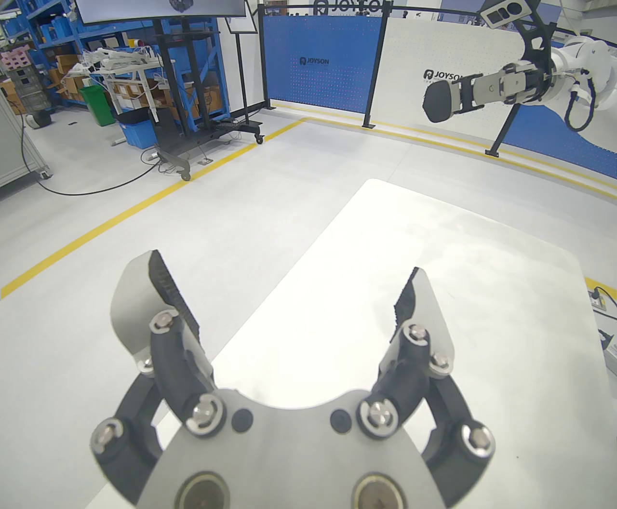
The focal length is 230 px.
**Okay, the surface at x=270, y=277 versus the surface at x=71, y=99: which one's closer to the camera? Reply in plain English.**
Going with the surface at x=270, y=277.

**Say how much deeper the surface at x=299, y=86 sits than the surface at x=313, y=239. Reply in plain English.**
Looks like 158 cm.

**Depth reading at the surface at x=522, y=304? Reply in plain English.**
About 43 cm.

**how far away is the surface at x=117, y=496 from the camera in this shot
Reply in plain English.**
I'd say 23 cm.

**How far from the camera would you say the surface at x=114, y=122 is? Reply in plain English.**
Looks like 299 cm.

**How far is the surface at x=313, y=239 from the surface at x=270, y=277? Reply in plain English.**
~39 cm

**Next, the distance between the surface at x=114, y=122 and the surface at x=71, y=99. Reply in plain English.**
119 cm

